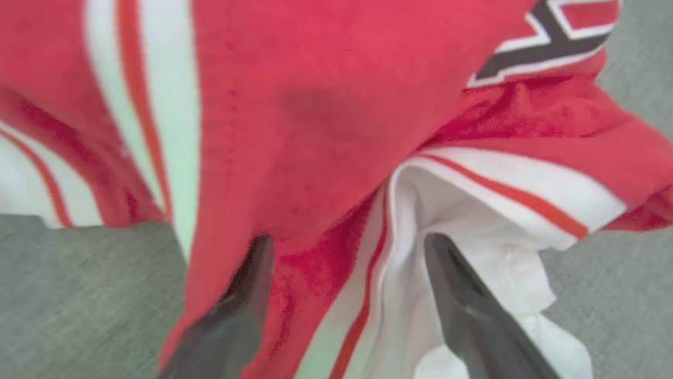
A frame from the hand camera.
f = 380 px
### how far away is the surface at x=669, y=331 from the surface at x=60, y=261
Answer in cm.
23.3 cm

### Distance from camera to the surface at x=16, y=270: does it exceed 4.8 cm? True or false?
True

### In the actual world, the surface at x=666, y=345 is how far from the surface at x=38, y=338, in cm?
23.1 cm

